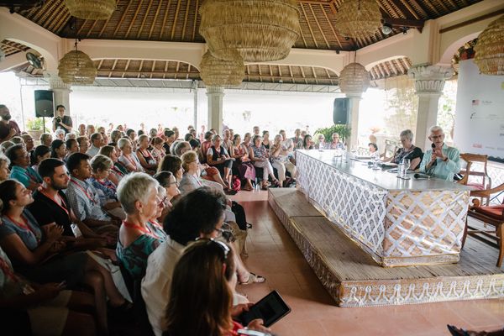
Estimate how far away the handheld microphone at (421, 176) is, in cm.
446.5
